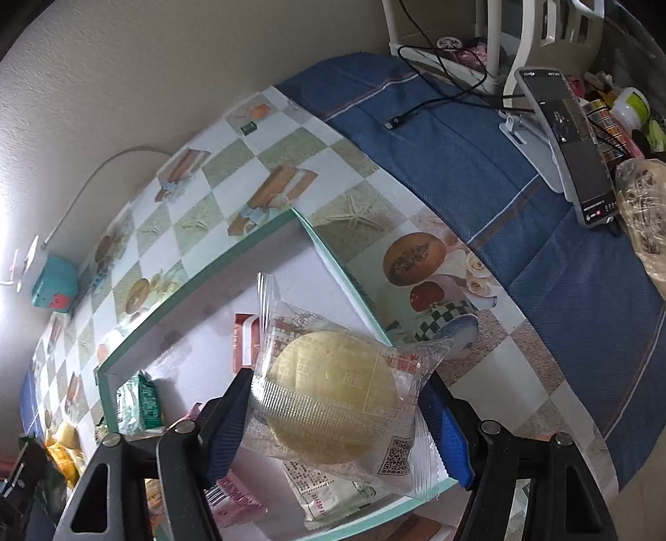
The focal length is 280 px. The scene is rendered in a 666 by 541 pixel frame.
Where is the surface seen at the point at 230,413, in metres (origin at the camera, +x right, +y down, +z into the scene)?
(-0.034, 0.046, 0.077)

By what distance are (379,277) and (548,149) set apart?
0.241 metres

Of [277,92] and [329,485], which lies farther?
[277,92]

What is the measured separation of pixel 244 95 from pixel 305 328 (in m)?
0.418

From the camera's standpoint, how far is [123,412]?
179 mm

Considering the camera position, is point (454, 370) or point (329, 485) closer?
point (329, 485)

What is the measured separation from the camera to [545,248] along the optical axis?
180 millimetres

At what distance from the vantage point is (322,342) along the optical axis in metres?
0.096

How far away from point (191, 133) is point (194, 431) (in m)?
0.432

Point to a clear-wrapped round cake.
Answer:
[333,395]

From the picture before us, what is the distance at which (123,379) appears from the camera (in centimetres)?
22.2

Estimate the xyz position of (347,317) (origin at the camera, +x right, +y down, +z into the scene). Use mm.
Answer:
(10, 34, 197)

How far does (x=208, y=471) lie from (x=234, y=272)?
0.616 feet

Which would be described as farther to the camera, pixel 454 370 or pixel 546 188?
pixel 546 188

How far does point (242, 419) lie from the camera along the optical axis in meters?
0.086

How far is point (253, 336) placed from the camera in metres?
0.179

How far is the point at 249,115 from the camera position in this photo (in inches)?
12.96

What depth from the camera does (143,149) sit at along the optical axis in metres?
0.317
